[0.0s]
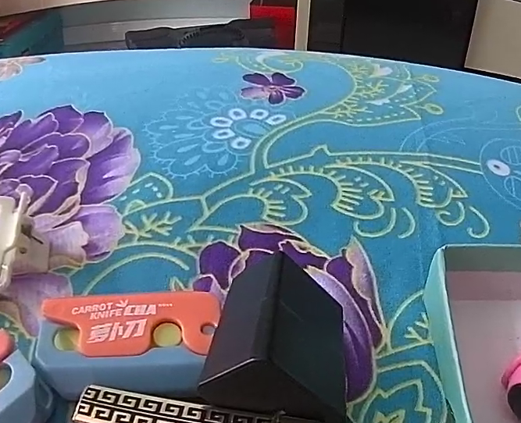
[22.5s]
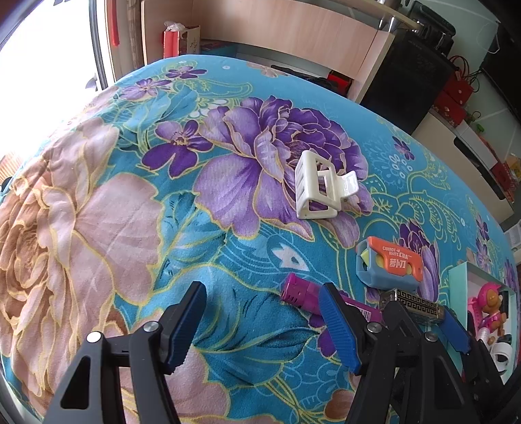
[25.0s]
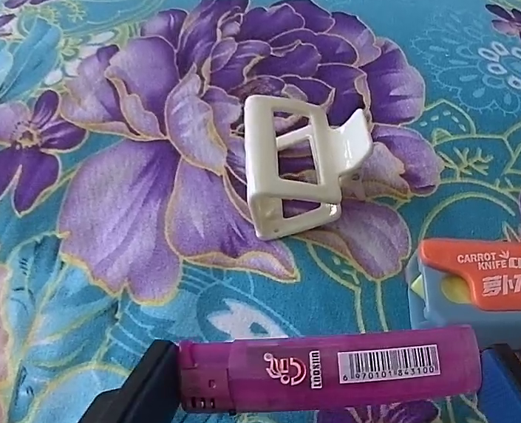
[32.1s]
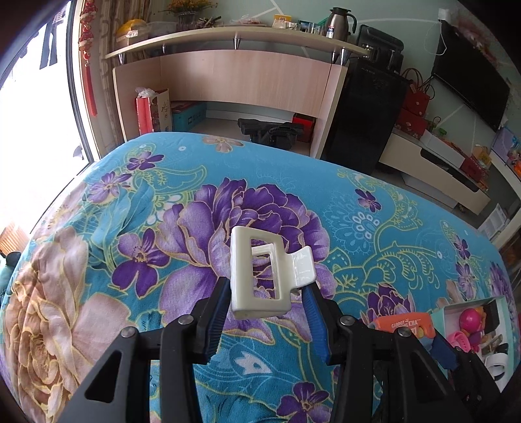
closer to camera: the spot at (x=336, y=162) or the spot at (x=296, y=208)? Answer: the spot at (x=296, y=208)
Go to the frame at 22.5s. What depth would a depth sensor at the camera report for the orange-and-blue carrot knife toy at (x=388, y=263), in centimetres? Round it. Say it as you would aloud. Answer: fourteen centimetres
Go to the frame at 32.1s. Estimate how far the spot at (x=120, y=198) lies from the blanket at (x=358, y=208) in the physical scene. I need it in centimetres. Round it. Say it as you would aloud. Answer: thirty-three centimetres
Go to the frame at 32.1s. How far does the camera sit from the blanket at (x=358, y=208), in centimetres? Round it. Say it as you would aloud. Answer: twenty-six centimetres
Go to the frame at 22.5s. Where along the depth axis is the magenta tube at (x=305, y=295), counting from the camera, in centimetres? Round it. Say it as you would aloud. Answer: thirteen centimetres
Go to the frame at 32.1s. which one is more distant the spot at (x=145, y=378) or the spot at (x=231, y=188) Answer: the spot at (x=231, y=188)
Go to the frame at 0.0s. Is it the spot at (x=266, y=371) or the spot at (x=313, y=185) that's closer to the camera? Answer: the spot at (x=266, y=371)
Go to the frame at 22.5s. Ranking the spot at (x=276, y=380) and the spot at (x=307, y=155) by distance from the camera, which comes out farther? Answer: the spot at (x=307, y=155)
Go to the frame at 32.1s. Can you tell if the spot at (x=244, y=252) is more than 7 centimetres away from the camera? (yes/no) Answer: yes
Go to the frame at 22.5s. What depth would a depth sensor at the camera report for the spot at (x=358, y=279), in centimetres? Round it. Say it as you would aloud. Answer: fifteen centimetres
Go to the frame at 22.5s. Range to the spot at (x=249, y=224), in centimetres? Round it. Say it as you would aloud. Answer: sixteen centimetres
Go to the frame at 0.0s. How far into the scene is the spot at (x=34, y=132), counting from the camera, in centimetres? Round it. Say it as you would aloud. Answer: thirty centimetres
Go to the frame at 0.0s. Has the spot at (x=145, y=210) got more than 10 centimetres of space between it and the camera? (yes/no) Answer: yes
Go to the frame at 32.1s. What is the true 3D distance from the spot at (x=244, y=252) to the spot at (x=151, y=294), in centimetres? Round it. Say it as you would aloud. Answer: eleven centimetres
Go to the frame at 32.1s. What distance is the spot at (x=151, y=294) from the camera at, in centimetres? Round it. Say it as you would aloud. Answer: sixteen centimetres
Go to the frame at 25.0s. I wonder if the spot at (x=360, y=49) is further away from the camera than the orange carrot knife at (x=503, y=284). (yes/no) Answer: yes
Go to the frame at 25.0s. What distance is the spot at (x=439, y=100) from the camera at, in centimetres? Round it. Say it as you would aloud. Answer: twenty-two centimetres
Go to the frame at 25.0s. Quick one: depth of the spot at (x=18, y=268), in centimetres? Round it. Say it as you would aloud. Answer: seventeen centimetres
